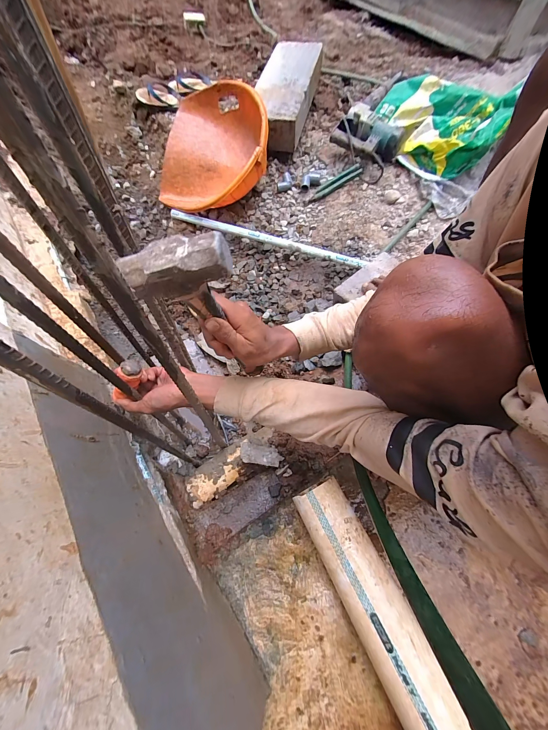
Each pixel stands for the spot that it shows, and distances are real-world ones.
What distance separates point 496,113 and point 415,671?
56.01 inches

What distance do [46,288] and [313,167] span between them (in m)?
1.090

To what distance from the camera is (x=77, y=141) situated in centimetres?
22.0

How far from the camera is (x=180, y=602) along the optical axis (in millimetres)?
337

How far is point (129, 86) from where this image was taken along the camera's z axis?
1.160 m

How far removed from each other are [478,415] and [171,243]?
1.072ft

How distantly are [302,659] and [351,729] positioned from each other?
0.340 feet

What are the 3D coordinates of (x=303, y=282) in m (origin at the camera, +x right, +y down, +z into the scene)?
(0.103, -0.286, 0.893)

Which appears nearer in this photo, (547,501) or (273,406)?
(547,501)

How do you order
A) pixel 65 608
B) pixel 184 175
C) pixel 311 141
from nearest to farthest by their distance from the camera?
pixel 65 608 < pixel 184 175 < pixel 311 141

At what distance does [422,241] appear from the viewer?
868mm

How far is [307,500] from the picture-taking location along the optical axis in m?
0.443

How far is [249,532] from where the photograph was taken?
49.4cm

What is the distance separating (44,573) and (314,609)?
42.9 centimetres

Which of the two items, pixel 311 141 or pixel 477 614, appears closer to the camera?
pixel 477 614

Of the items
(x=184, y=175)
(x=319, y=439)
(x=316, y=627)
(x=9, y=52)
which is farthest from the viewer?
(x=184, y=175)

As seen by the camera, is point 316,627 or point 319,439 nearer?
point 319,439

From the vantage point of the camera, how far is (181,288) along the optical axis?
0.776 ft

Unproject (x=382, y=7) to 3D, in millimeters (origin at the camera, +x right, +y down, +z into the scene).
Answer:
(692, -2279, 1630)

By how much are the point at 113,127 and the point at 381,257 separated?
4.425 feet

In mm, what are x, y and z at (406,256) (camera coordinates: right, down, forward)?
(443, -362, 855)

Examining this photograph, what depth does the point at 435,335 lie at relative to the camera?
0.648 ft

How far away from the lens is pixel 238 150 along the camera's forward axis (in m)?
0.930
